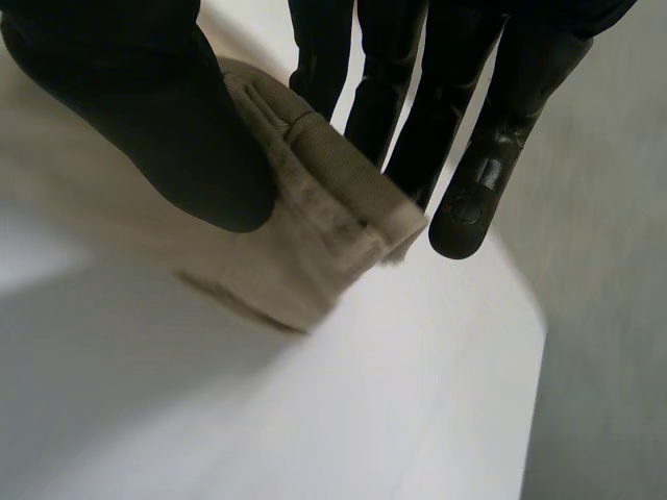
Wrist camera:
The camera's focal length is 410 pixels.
The camera is separated from the surface at (607, 188) by 569 mm.
How much farther the surface at (598, 276) is than the surface at (651, 109) from the camera: 94 mm.
The estimated distance from the surface at (589, 274) to the surface at (619, 207) is 108 mm.
Relative to the camera, the surface at (618, 36) sits at a depth of 510 mm.
